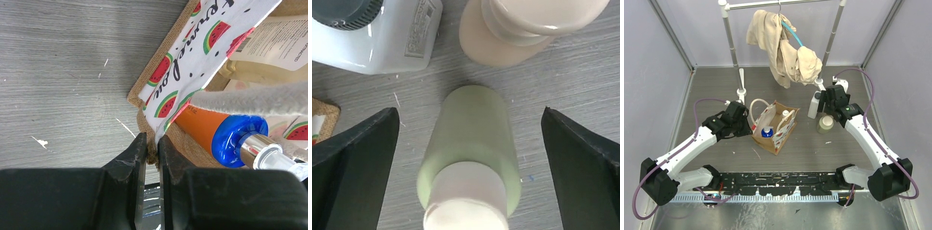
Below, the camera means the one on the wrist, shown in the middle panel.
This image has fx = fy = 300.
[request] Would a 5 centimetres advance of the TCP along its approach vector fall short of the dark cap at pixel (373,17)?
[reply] no
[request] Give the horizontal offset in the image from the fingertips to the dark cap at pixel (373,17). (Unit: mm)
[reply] left 46 millimetres
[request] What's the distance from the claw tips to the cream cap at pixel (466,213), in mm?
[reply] around 48 millimetres
